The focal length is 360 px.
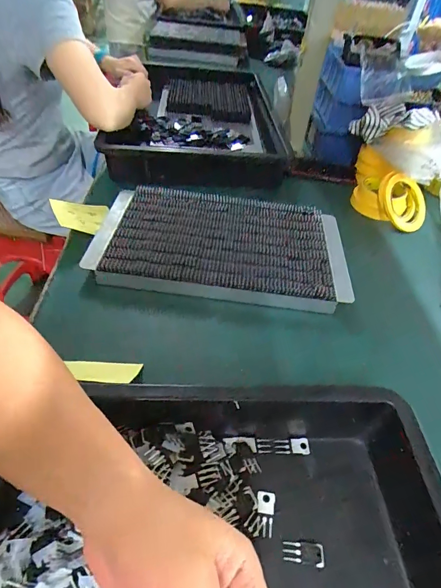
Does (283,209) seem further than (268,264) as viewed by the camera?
Yes

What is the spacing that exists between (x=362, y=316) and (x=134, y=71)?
2.707ft

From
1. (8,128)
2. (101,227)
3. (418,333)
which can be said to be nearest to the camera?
(418,333)

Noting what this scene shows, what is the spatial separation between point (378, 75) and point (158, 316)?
684 millimetres

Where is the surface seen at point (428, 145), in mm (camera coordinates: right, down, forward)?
(411, -293, 714)

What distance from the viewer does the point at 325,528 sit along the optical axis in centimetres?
31.4

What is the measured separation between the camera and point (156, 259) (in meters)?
0.513

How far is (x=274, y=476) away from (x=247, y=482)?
0.091 ft

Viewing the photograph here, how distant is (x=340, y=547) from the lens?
0.304 metres

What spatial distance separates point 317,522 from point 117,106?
841 mm

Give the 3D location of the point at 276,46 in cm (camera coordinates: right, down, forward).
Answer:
(25.5, -113.4, 165.9)

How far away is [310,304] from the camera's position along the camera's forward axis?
0.499m

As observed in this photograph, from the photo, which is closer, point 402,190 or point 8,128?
point 402,190

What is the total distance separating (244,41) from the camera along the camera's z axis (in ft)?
5.288

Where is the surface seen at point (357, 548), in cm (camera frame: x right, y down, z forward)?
(11.5, 21.3, 30.3)

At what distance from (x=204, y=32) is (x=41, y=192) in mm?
1421

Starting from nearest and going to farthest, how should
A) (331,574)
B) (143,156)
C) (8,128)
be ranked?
(331,574) → (143,156) → (8,128)

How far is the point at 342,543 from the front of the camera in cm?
30.6

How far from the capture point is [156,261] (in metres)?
0.509

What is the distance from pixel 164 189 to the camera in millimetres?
630

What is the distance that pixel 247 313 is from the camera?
504mm

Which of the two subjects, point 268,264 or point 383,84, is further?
point 383,84

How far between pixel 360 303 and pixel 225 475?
303 millimetres
